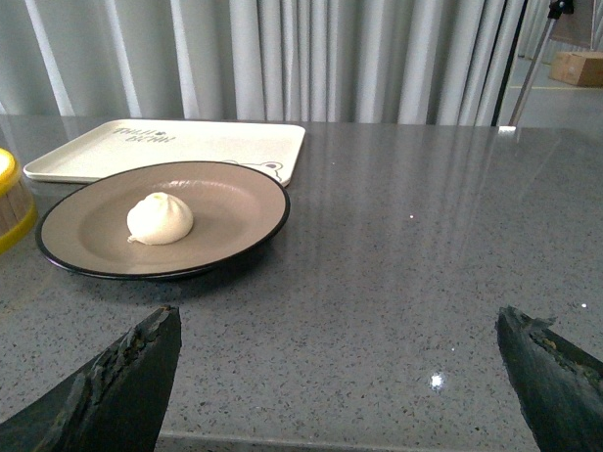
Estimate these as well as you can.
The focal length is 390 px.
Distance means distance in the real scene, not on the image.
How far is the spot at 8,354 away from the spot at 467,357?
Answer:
About 12.9 inches
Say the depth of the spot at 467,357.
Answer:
About 10.7 inches
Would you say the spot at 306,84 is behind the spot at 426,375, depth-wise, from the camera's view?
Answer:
Yes
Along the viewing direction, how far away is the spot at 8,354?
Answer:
About 10.8 inches
